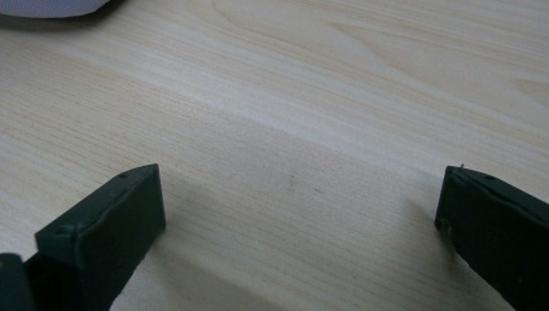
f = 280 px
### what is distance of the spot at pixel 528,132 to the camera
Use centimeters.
11.6 centimeters.

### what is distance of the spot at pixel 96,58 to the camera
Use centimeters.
13.3 centimeters.

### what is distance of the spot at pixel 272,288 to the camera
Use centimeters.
8.9 centimeters.

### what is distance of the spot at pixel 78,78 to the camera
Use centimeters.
12.8 centimeters.

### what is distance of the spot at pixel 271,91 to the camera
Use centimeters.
12.5 centimeters.

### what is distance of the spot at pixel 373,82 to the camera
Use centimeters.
12.8 centimeters.

